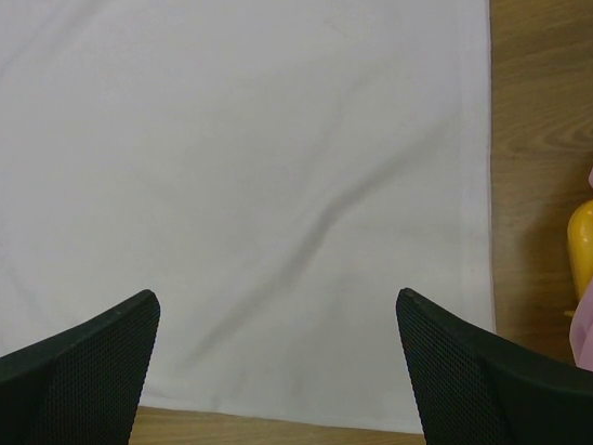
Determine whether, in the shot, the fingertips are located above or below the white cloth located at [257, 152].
below
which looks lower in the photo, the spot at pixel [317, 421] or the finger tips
the spot at pixel [317, 421]
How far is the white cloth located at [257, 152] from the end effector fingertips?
20.9 cm
